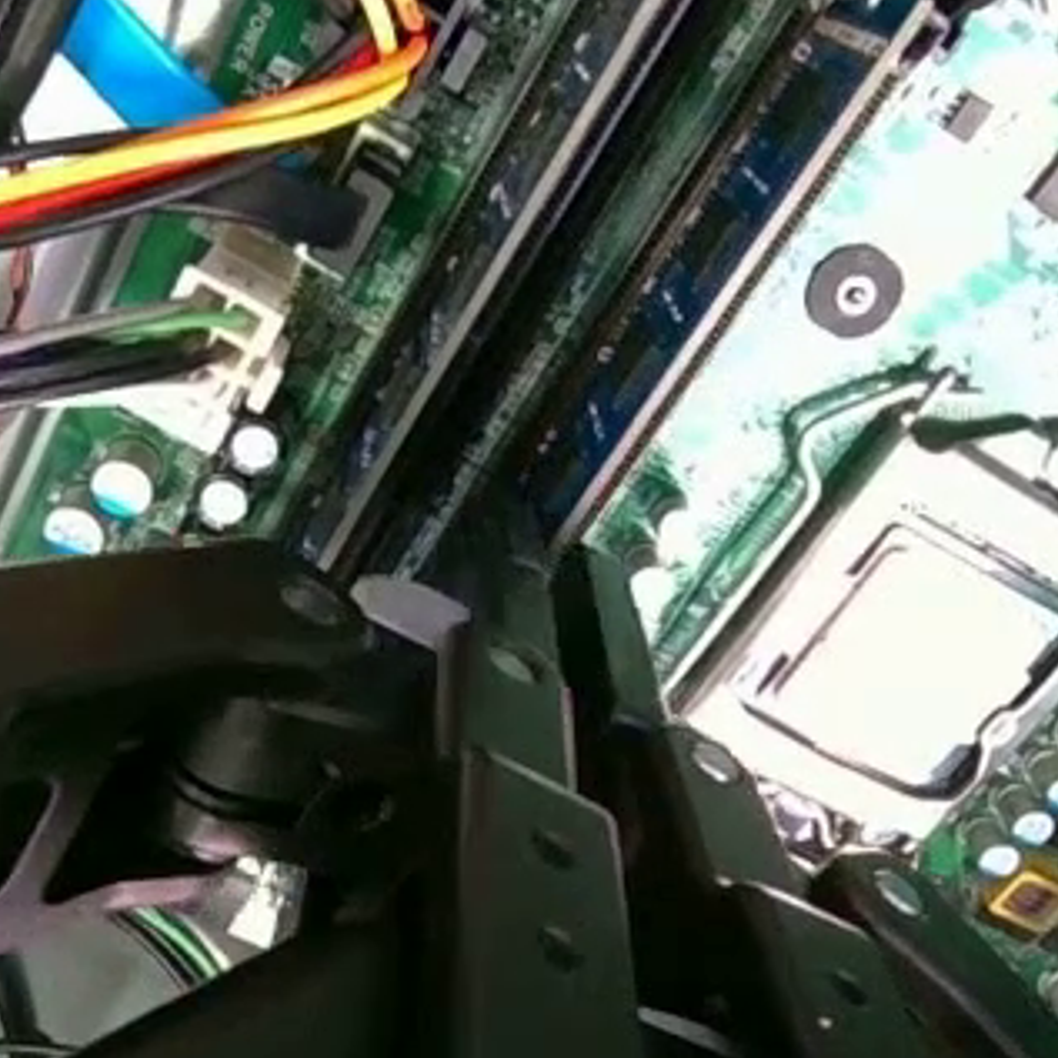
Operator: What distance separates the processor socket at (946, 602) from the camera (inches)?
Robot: 7.2 in
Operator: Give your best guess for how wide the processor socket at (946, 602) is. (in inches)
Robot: 2.2 in
